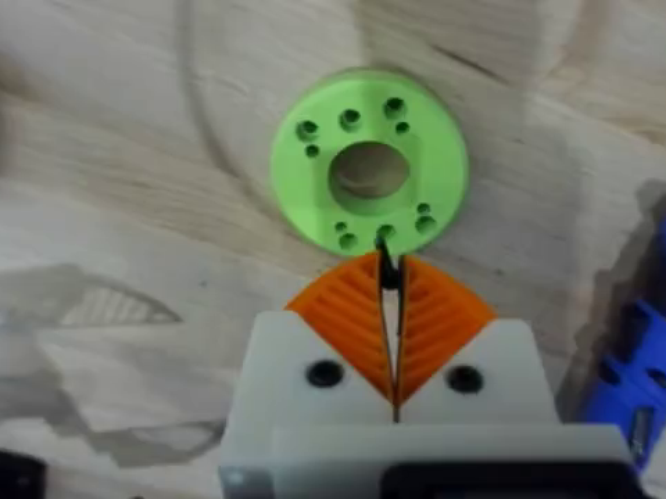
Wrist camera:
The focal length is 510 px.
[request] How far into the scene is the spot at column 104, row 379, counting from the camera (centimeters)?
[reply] I'd estimate 34.7 centimeters.
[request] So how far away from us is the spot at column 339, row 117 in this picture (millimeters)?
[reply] Depth: 210 millimeters.
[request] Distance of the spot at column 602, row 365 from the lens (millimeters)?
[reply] Roughly 275 millimeters.
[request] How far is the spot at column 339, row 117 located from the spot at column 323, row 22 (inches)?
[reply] Just about 1.5 inches.
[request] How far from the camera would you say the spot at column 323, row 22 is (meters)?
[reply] I'd estimate 0.207 meters.
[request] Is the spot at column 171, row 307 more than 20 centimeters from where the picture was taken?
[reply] Yes.
